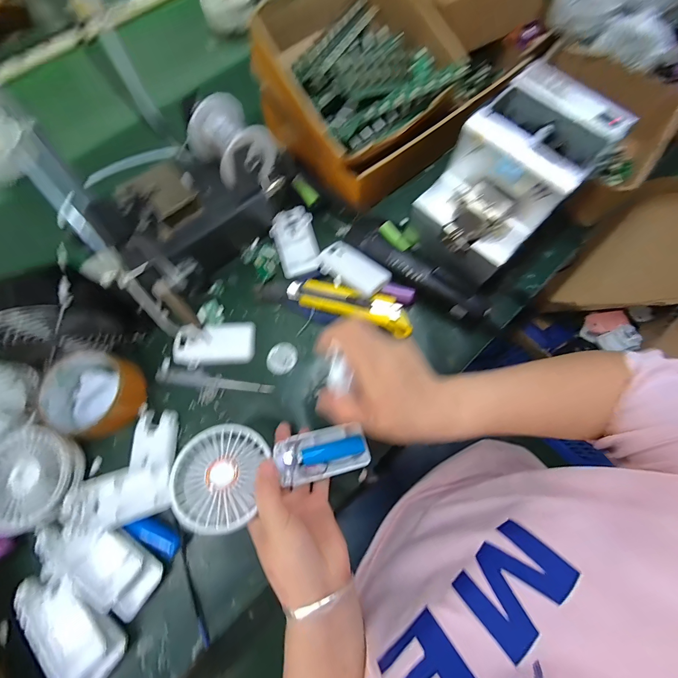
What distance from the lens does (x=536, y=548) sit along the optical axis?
0.767 ft

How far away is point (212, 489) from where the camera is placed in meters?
0.279

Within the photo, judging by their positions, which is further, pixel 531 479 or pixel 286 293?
pixel 286 293

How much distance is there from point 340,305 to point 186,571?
32.4 cm

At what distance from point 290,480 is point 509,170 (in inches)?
14.81

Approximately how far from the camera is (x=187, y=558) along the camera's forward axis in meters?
0.323

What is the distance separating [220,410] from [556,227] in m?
0.502

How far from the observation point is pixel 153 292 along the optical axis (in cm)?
26.8

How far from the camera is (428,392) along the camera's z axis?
28.7 cm

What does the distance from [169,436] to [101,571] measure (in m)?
0.128

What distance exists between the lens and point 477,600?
235 mm

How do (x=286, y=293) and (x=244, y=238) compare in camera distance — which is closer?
(x=286, y=293)

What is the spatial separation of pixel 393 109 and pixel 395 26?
0.446ft

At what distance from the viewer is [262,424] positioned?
0.368 m

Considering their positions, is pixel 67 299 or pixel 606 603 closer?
pixel 606 603

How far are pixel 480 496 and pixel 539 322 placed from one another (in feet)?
1.772

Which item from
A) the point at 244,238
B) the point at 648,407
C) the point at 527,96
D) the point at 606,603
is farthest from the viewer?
the point at 244,238

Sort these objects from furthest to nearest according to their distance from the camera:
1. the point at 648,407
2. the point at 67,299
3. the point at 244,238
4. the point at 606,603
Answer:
1. the point at 244,238
2. the point at 67,299
3. the point at 648,407
4. the point at 606,603

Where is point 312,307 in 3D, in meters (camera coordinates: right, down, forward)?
(-0.033, -0.039, 0.400)

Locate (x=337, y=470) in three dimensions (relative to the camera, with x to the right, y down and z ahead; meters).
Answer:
(-0.001, 0.132, 0.321)

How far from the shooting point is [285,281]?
0.416 metres

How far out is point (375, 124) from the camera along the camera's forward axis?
0.400 metres

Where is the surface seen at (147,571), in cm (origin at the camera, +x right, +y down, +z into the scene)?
(-18.5, 22.6, 31.1)
